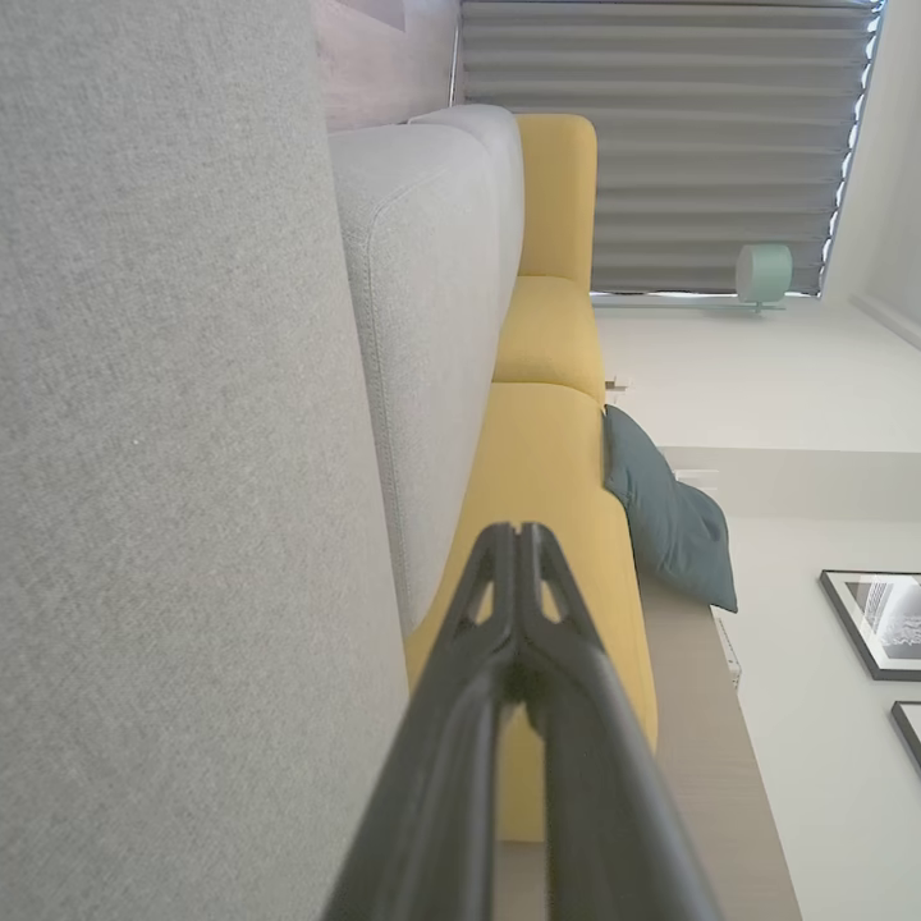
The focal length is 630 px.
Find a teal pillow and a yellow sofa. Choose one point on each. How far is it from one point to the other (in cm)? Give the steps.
Teal pillow: pixel (672, 518), depth: about 139.6 cm
Yellow sofa: pixel (539, 475), depth: about 130.2 cm
Offset across the image: about 31.5 cm
Depth offset = 139.6 - 130.2 = 9.4 cm
Total distance = sqrt(offset across the image^2 + depth offset^2) = sqrt(31.5^2 + 9.4^2) = 32.9 cm
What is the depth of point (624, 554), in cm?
117.5
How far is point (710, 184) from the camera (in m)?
3.373
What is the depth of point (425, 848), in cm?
5.7
